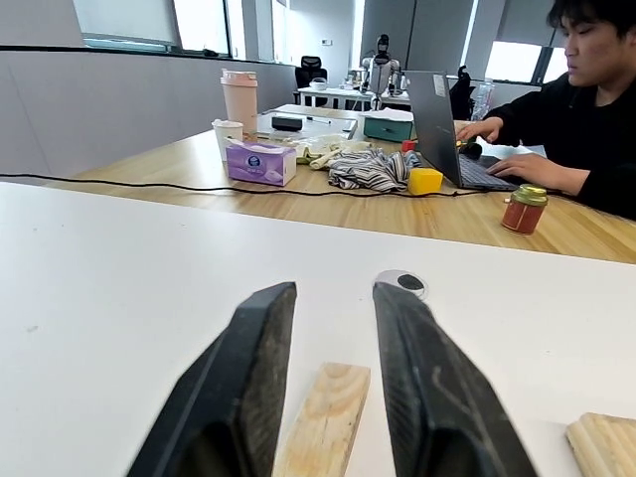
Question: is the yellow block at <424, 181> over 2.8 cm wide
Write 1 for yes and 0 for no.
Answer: 1

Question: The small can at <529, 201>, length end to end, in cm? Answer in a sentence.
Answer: That's around 7.5 cm.

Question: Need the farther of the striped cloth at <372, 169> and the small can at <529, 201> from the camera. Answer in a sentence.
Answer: It's the striped cloth.

